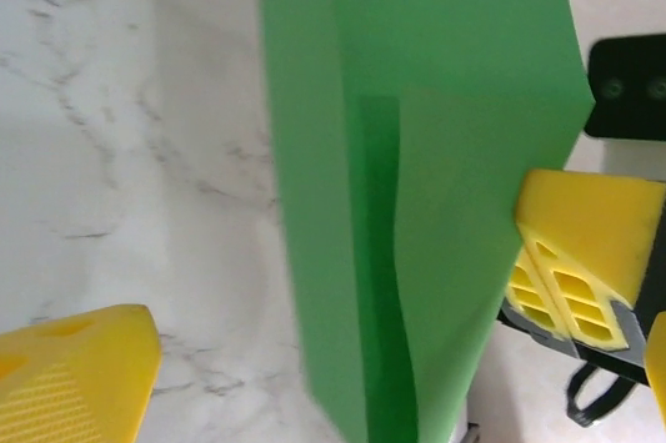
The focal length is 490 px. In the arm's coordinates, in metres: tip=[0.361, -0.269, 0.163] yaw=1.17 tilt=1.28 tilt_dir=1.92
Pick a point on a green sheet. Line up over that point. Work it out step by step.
Green sheet: pixel (427, 81)
Going straight down, the gripper lands at: (401, 334)
Error right in the image: about 0.000 m
Error up in the image: about 0.052 m
Image right, in the arm's axes = (cos(yaw), sin(yaw)) = (cos(1.17), sin(1.17)) = (0.390, 0.921)
Image up, in the arm's axes = (-sin(yaw), cos(yaw)) = (-0.921, 0.390)
Move = error right * image right + error up * image up = 0.000 * (0.390, 0.921) + 0.052 * (-0.921, 0.390) = (-0.048, 0.020) m
Target = tip + move = (0.361, -0.269) + (-0.048, 0.020) = (0.313, -0.249) m
Distance to move = sqrt((-0.048)^2 + 0.020^2) = 0.052 m
Lined up before moving (within 0.02 m)? 0.052 >= 0.02, so no
